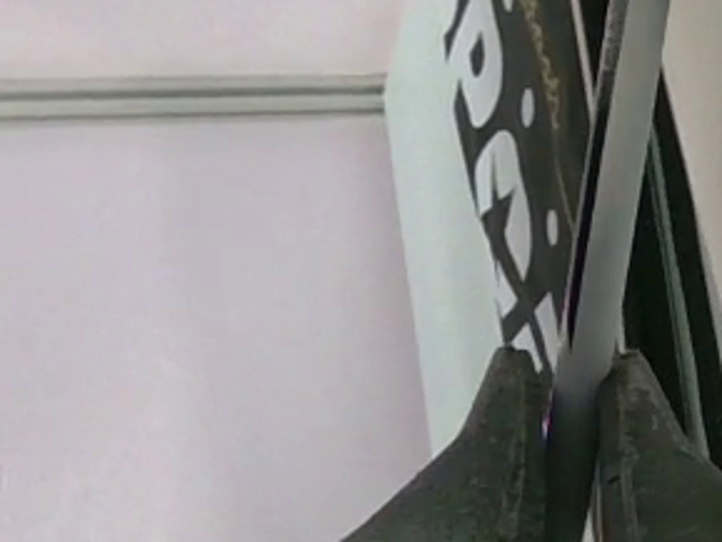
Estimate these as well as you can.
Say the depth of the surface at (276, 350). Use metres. 0.964 metres
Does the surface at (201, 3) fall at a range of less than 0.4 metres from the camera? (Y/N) N
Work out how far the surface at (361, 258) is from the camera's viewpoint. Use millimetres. 1002 millimetres
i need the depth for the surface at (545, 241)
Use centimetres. 48.3 centimetres
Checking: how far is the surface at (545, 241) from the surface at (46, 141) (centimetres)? 64.6 centimetres
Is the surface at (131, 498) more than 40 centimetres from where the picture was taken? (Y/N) Y
